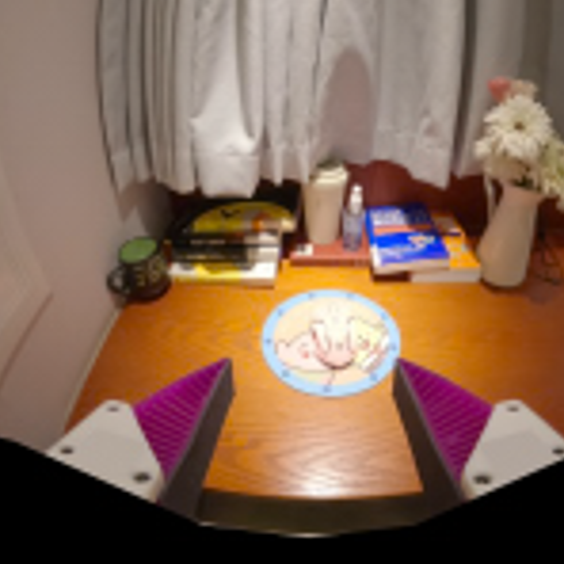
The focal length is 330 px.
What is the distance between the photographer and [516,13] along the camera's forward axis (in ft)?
1.044

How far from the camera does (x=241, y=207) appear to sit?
0.682 m

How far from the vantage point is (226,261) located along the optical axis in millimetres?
647

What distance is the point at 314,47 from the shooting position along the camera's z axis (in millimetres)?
401

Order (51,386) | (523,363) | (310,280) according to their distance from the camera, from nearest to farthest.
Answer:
1. (51,386)
2. (523,363)
3. (310,280)

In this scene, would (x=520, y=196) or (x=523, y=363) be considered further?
(x=520, y=196)

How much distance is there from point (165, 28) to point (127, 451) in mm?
534

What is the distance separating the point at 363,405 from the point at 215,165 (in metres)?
0.412

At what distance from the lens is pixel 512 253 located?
0.527 meters

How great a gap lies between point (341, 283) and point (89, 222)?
0.468m

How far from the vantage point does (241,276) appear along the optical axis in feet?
2.043

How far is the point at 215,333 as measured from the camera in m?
0.550

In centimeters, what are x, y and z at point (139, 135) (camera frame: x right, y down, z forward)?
(-27.1, -26.0, 53.4)

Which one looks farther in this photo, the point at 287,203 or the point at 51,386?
the point at 287,203

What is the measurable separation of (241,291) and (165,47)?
447 mm

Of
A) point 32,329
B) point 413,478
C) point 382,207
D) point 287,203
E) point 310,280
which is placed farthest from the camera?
point 382,207

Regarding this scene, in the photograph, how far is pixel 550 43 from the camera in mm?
387

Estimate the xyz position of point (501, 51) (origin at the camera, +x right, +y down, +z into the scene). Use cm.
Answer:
(38.0, -38.9, 37.7)

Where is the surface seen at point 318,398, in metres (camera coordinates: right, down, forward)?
(0.048, 0.165, 0.448)

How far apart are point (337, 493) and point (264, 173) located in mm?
489

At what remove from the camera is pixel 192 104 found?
1.449ft

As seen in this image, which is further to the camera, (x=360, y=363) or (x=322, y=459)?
(x=360, y=363)

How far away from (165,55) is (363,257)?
0.514 meters
